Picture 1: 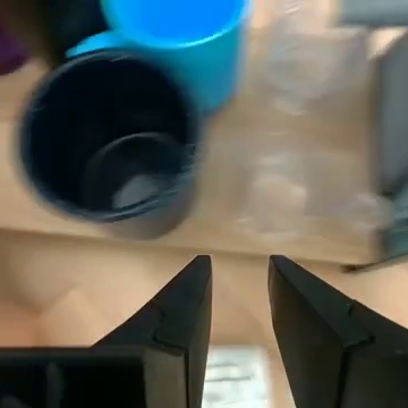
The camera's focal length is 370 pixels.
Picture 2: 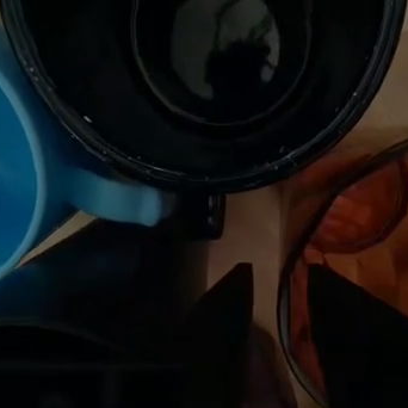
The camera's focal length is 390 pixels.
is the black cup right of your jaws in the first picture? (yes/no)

No.

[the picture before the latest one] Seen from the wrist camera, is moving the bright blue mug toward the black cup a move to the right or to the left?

Left.

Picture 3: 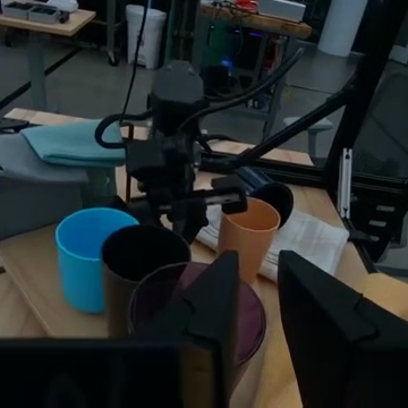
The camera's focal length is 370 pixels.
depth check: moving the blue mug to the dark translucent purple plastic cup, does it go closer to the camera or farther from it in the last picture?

Closer.

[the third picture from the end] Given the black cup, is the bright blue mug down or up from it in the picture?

Up.

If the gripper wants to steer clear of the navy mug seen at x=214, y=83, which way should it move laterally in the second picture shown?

Right.

